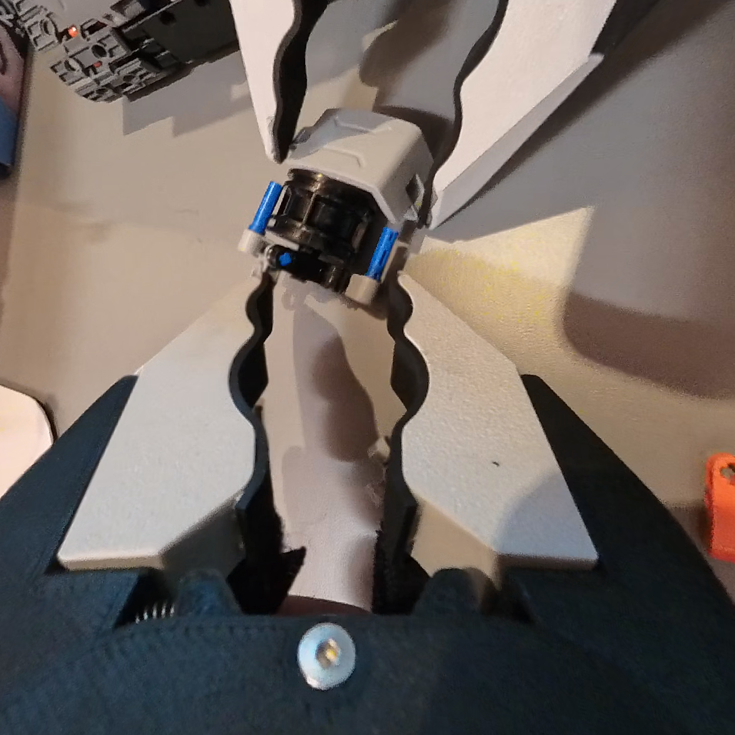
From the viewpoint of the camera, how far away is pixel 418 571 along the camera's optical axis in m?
0.147

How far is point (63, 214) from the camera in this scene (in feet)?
0.717

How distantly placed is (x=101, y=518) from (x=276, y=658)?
0.033 meters

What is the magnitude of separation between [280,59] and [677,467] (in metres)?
0.140

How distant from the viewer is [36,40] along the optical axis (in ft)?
0.539

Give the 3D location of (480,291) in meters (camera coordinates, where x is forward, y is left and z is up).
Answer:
(0.144, -0.033, 0.024)

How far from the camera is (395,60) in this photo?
0.156m

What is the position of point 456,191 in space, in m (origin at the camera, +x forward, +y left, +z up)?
(0.125, -0.023, 0.048)

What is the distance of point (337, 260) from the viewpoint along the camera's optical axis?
13.9cm

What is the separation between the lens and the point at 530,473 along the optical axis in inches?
3.05

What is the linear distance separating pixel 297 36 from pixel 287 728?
12.7cm

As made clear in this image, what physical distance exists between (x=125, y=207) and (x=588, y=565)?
8.63 inches

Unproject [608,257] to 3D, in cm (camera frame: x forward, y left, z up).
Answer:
(13.1, -6.4, 3.1)

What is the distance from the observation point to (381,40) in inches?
6.21

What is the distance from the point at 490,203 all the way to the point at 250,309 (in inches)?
3.20

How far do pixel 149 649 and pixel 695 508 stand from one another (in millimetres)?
125

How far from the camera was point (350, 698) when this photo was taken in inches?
1.94

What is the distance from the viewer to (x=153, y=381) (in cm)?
8.9
